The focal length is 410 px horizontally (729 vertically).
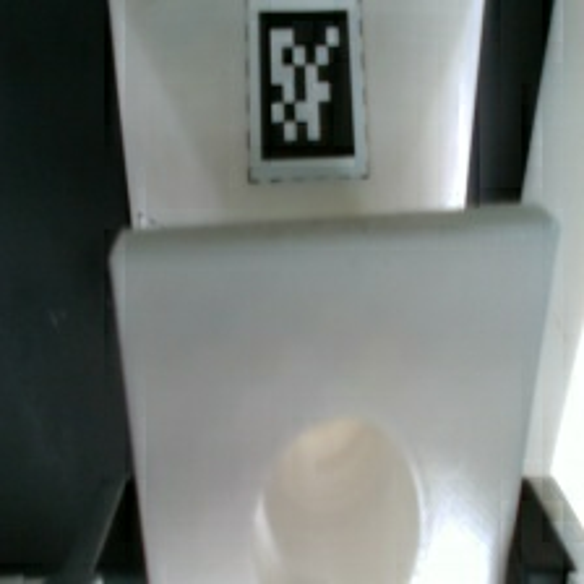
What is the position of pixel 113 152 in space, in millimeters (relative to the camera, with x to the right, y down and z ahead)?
(-47, -19, 106)

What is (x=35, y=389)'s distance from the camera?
0.399ft

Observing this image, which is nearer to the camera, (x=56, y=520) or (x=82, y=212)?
(x=82, y=212)

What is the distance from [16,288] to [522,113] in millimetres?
143

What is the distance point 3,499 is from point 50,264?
0.166ft

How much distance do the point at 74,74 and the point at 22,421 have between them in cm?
6.2

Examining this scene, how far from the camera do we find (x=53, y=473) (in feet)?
0.421

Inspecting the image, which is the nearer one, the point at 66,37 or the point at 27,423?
the point at 66,37

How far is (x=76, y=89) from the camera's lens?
104mm

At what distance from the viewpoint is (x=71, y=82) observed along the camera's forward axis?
0.340 feet

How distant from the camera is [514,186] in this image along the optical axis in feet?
0.390

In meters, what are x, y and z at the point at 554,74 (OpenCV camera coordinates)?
(0.068, -0.032, 0.110)

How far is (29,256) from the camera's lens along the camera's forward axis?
4.44 inches

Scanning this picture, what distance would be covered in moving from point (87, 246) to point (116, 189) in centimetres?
1.3

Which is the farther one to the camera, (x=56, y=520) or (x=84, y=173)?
(x=56, y=520)

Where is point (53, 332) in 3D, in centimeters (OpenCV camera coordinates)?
(-6.9, 0.7, 11.8)

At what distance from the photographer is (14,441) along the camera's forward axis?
125 mm

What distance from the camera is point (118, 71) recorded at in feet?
0.311

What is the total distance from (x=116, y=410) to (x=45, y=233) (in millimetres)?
35

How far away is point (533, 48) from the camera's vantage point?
11.1 cm

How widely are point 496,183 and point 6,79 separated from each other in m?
0.131
